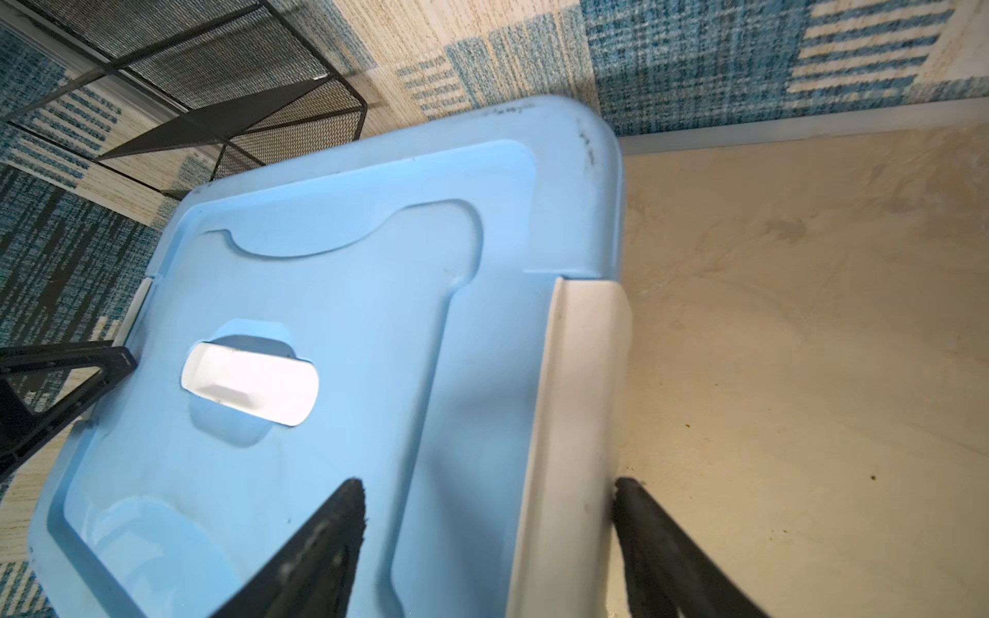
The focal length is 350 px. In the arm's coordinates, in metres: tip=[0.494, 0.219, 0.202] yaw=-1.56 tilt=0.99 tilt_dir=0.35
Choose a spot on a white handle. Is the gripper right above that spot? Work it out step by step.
White handle: pixel (249, 391)
Where the gripper would land: (485, 503)
Error right in the picture ≈ -0.116 m
Error up in the picture ≈ 0.038 m
Picture right, in the arm's axes = (cos(yaw), sin(yaw)) = (cos(-1.56), sin(-1.56)) = (0.011, -1.000)
Picture up, in the arm's axes = (-sin(yaw), cos(yaw)) = (1.000, 0.011)
Move = error right × picture right + error up × picture up = -0.116 × (0.011, -1.000) + 0.038 × (1.000, 0.011) = (0.037, 0.116) m
Target = tip + move = (0.494, 0.219) + (0.037, 0.116) = (0.531, 0.335) m
Distance to move = √(0.037² + 0.116²) = 0.122 m
Lined up (within 0.02 m)? 0.122 ≥ 0.02, so no
